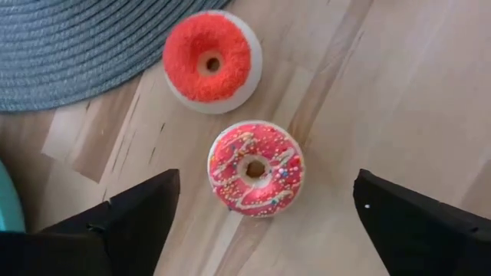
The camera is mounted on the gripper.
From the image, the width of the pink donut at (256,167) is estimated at 4.9 centimeters.
